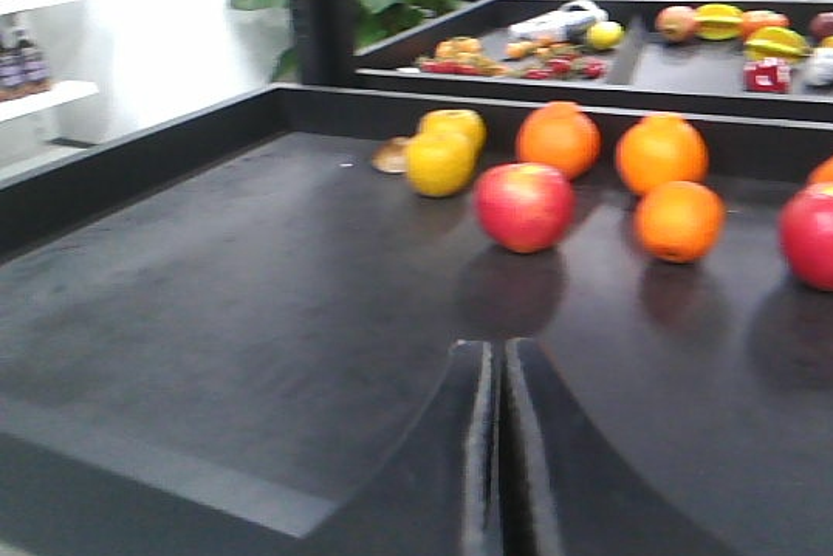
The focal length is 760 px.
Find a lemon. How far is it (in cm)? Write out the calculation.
Location: (438, 154)
Opposite edges: (407, 162), (474, 162)
Span in pixels = 474 - 407 = 67 px
Actual span ~ 8.0 cm
Distance = focal length * actual span / span in pixels = 760 * 8.0 / 67 = 90.7 cm
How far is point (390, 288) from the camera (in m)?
0.710
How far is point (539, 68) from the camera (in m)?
1.389
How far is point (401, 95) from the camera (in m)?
1.095
